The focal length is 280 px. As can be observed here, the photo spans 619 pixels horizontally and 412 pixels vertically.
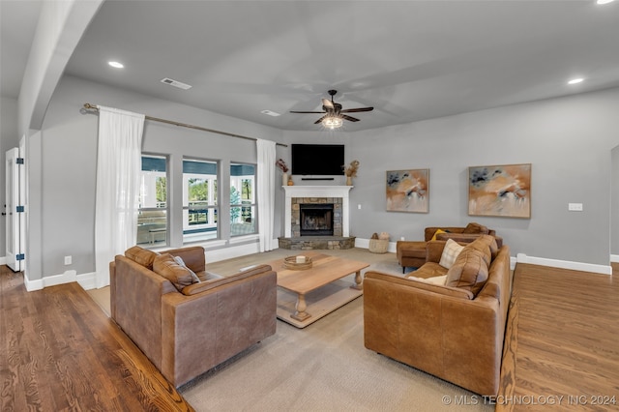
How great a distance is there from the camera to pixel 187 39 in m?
3.04

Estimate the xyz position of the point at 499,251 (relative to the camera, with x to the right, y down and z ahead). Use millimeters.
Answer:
(2114, 511, 3084)

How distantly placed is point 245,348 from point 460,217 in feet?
17.0

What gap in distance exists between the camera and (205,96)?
4789mm

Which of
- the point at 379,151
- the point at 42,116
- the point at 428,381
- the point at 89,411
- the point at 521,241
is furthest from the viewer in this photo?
the point at 379,151

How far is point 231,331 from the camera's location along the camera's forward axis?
2232mm

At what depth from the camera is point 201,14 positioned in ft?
8.62

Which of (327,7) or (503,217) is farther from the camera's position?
(503,217)

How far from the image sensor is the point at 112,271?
286cm

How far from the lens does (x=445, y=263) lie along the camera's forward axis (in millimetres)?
3609

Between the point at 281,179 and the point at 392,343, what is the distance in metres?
5.49

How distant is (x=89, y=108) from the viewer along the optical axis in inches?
162

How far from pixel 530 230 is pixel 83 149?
7.64 meters

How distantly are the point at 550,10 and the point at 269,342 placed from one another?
405 centimetres

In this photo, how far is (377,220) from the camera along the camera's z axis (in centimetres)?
700

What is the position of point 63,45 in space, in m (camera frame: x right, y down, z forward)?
(-1.82, -1.18, 2.05)

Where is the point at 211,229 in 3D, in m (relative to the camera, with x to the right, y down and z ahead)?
(-2.37, 0.57, 6.69)

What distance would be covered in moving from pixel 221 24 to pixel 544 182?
227 inches

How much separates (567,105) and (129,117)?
7.34m

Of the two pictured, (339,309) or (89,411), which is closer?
(89,411)

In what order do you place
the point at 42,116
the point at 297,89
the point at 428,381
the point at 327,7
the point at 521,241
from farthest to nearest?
the point at 521,241, the point at 297,89, the point at 42,116, the point at 327,7, the point at 428,381

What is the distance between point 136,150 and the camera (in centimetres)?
455
